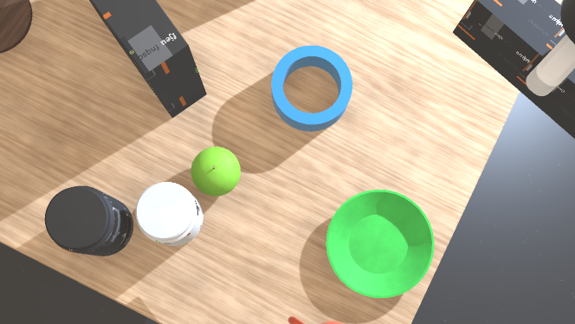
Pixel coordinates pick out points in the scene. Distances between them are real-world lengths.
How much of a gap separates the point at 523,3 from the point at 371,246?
0.388 m

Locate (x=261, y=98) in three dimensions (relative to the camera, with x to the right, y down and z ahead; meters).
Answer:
(-0.035, -0.086, 1.049)

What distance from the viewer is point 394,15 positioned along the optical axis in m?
1.069

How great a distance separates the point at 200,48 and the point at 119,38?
0.240 meters

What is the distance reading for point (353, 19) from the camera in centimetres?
106.7

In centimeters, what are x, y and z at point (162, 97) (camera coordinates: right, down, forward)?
(-15.0, -7.8, 93.1)

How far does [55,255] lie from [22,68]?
25.8 cm

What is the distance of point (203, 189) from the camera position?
986 millimetres

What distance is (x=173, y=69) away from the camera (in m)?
0.868

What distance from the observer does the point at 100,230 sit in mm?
872

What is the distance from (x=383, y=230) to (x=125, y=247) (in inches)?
13.41

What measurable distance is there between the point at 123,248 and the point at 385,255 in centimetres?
34.4

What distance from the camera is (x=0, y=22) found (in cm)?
104.5

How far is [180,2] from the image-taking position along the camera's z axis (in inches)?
42.02

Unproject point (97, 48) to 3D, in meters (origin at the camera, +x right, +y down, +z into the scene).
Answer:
(-0.259, -0.154, 1.056)

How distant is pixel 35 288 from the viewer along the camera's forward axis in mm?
1922

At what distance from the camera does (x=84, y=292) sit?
1.922m
